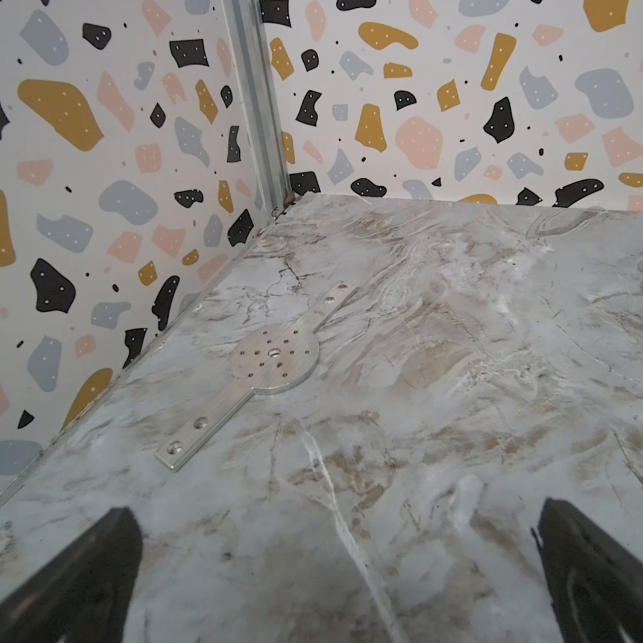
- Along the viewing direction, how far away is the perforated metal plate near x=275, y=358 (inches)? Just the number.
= 12.1
